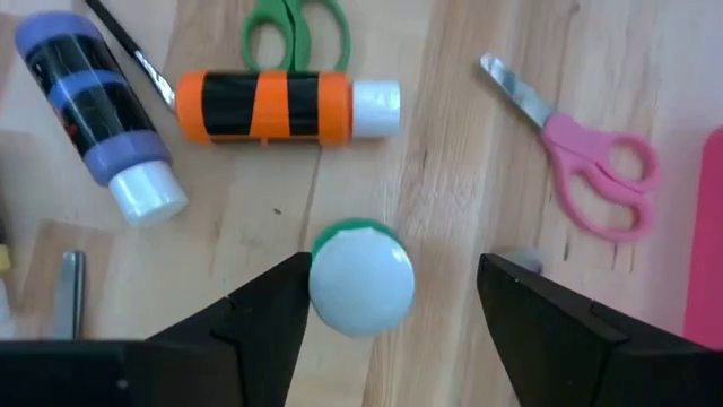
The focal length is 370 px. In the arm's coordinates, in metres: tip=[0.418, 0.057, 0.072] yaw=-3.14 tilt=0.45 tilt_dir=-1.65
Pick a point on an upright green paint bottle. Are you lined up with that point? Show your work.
Upright green paint bottle: pixel (360, 275)
Going straight down, the gripper lands at: (396, 268)
Error right in the picture ~ -0.011 m
Error up in the picture ~ -0.001 m
Picture right, in the arm's axes = (cos(yaw), sin(yaw)) = (cos(-3.14), sin(-3.14)) = (-1.000, -0.002)
Picture up, in the arm's axes = (-sin(yaw), cos(yaw)) = (0.002, -1.000)
Move = error right * picture right + error up * picture up = -0.011 * (-1.000, -0.002) + (-0.001) * (0.002, -1.000) = (0.011, 0.001) m
New position = tip + move = (0.418, 0.057) + (0.011, 0.001) = (0.429, 0.058) m
Length of the move = sqrt(0.011**2 + 0.001**2) = 0.011 m
Lined up (within 0.02 m)? 0.011 < 0.02, so yes
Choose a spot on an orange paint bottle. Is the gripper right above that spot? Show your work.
Orange paint bottle: pixel (282, 106)
Going straight down, the gripper lands at: (396, 268)
Error right in the picture ~ -0.044 m
Error up in the picture ~ 0.066 m
Picture right, in the arm's axes = (cos(yaw), sin(yaw)) = (cos(-3.14), sin(-3.14)) = (-1.000, -0.002)
Picture up, in the arm's axes = (-sin(yaw), cos(yaw)) = (0.002, -1.000)
Move = error right * picture right + error up * picture up = -0.044 * (-1.000, -0.002) + 0.066 * (0.002, -1.000) = (0.044, -0.066) m
New position = tip + move = (0.418, 0.057) + (0.044, -0.066) = (0.462, -0.009) m
Length of the move = sqrt(0.044**2 + (-0.066)**2) = 0.079 m
Lined up (within 0.02 m)? 0.079 >= 0.02, so no
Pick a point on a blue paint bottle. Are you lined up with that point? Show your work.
Blue paint bottle: pixel (101, 110)
Going straight down, the gripper lands at: (396, 268)
Error right in the picture ~ -0.123 m
Error up in the picture ~ 0.063 m
Picture right, in the arm's axes = (cos(yaw), sin(yaw)) = (cos(-3.14), sin(-3.14)) = (-1.000, -0.002)
Picture up, in the arm's axes = (-sin(yaw), cos(yaw)) = (0.002, -1.000)
Move = error right * picture right + error up * picture up = -0.123 * (-1.000, -0.002) + 0.063 * (0.002, -1.000) = (0.123, -0.063) m
New position = tip + move = (0.418, 0.057) + (0.123, -0.063) = (0.541, -0.006) m
Length of the move = sqrt(0.123**2 + (-0.063)**2) = 0.138 m
Lined up (within 0.02 m)? 0.138 >= 0.02, so no
